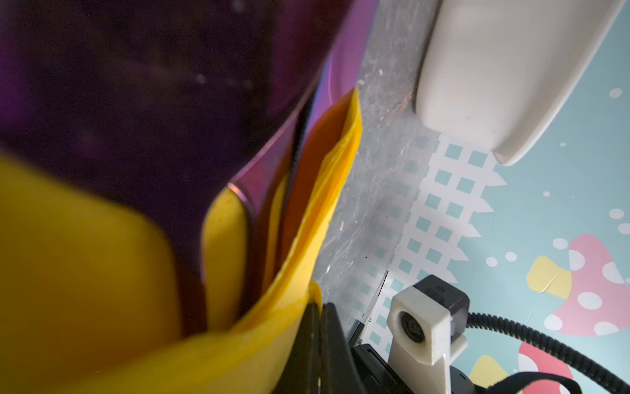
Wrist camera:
- Depth to the spot at pixel (509, 265), please.
- 484 millimetres
- How far off is the spot at pixel (329, 306) from whoever took this picture?
- 90 millimetres
- Can you tell how far the spot at pixel (561, 322) is from the camera?
- 451 millimetres
- Pick the farther one: the spot at pixel (553, 291) or the spot at pixel (372, 314).
- the spot at pixel (372, 314)
- So is the spot at pixel (562, 231) further from the camera than 200 millimetres, would you say?
- yes
- The spot at pixel (525, 349): less than 200 millimetres from camera?
- no
